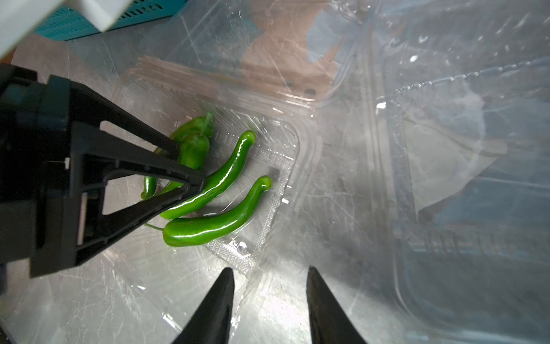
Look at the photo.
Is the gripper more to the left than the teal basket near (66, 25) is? no
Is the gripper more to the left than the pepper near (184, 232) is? no
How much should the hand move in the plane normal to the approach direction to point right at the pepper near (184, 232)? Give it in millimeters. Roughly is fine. 71 millimetres to the left, then 27 millimetres down
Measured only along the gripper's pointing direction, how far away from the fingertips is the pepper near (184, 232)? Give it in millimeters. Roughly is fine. roughly 57 millimetres
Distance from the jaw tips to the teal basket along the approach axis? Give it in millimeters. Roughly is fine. roughly 258 millimetres
